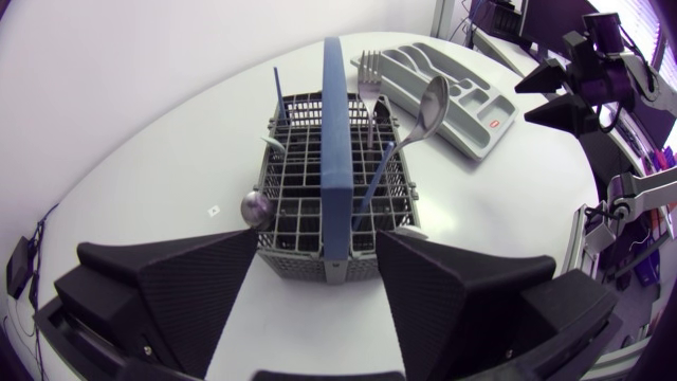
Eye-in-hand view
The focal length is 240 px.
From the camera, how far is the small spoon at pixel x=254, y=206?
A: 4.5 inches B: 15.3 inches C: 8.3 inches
C
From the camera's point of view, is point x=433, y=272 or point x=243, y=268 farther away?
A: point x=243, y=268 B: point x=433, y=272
A
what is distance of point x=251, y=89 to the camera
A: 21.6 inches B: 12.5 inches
A
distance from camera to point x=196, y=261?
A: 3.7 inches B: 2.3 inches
B
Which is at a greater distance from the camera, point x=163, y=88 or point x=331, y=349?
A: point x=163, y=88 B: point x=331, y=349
A
